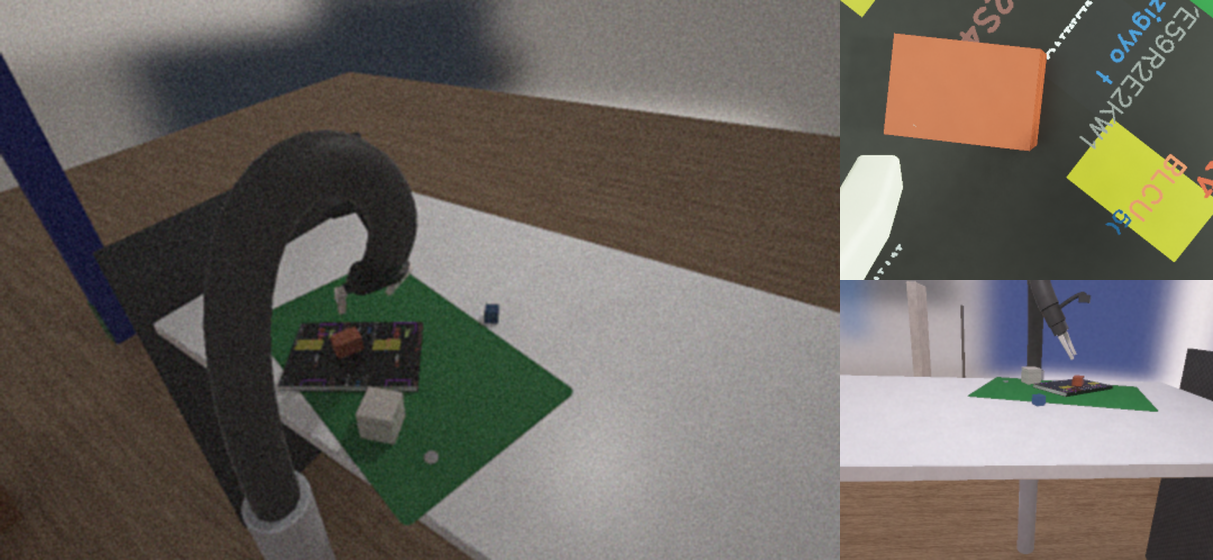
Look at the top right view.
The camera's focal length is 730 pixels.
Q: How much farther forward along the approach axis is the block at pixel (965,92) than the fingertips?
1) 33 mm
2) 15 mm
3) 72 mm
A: 3)
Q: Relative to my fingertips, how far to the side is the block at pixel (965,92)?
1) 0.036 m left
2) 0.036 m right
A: 1)
